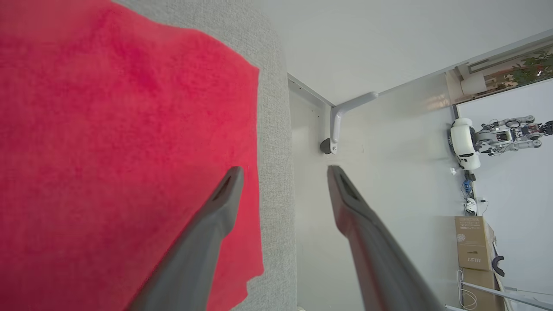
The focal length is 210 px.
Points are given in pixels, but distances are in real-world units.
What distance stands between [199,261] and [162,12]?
0.195m

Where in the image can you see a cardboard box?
[473,244]

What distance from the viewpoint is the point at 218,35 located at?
20.3cm

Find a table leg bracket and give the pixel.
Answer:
(337, 125)

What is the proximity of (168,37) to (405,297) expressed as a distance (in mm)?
198

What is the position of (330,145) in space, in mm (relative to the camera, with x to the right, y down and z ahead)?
(251, -37, 966)

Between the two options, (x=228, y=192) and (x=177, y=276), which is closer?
(x=177, y=276)

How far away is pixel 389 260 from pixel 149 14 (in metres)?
0.216

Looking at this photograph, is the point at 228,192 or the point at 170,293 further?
the point at 228,192

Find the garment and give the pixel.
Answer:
(207, 121)

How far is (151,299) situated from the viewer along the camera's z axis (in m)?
0.051

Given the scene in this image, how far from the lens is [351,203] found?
0.272 feet

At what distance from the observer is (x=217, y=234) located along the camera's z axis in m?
0.074

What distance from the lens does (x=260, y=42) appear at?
245 mm

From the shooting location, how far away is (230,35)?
0.703ft

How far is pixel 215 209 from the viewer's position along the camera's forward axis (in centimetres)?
7.8

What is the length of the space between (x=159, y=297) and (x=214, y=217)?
1.11 inches

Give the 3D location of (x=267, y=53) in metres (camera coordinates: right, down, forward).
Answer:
(-0.010, -0.118, 0.248)

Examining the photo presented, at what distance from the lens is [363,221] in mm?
75
